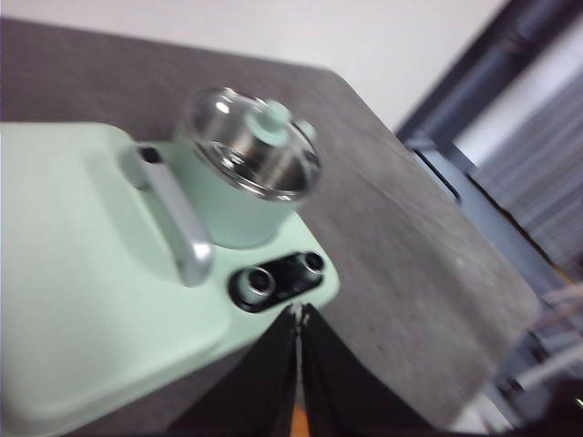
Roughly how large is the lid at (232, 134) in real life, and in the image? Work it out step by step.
Actual size ≈ 15.5 cm
Edges: (184, 113), (319, 172)
Apparent size = √((319 - 184)² + (172 - 113)²) = 147 px
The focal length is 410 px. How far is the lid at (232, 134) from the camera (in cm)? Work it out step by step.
Distance = focal length × actual size / apparent size = 410 × 15.5 / 147 = 43.2 cm
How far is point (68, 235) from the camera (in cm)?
31.7
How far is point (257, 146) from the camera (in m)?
0.424
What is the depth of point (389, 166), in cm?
92.1
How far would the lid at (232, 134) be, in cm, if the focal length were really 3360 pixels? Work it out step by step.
Distance = focal length × actual size / apparent size = 3360 × 15.5 / 147 = 354.3 cm
